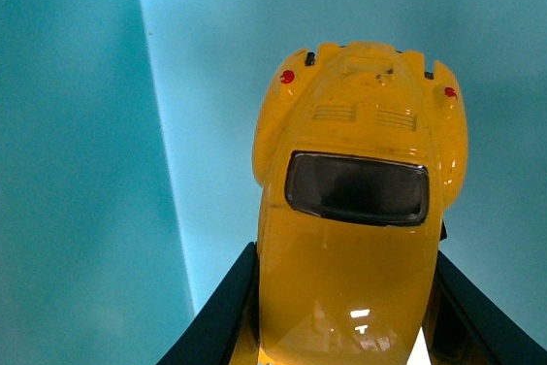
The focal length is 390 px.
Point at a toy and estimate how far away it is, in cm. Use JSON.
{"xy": [360, 142], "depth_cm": 7.2}
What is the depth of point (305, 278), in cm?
7.4
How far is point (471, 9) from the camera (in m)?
0.155
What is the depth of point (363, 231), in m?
0.072
